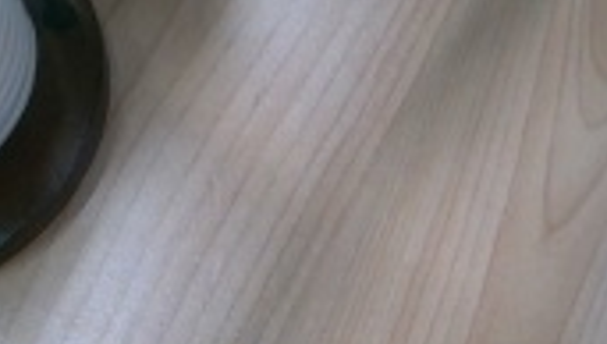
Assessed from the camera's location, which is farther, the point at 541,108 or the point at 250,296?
the point at 541,108

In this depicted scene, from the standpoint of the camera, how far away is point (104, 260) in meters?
0.184

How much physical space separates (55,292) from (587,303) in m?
0.127

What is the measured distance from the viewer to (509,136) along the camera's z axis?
20.0cm

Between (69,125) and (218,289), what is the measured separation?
0.053 meters

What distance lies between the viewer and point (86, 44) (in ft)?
0.625

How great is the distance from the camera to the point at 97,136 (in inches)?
7.44

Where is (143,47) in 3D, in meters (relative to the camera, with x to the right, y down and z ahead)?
(-0.042, -0.033, 0.204)

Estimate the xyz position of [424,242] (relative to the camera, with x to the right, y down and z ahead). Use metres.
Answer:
(0.029, 0.018, 0.189)

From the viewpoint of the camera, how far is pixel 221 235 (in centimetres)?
18.7

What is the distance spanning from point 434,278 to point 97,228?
0.271 ft

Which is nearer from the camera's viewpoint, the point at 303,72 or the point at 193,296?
the point at 193,296

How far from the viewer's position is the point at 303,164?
0.195 m

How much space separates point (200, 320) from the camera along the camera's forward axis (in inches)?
7.09

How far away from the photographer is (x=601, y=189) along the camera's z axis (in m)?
0.196

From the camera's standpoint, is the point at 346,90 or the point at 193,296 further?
the point at 346,90

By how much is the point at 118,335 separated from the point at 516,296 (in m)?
0.095

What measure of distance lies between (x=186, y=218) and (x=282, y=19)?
0.061m

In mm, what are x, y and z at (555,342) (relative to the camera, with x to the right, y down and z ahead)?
(60, 40, 183)

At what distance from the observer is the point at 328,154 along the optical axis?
196 millimetres
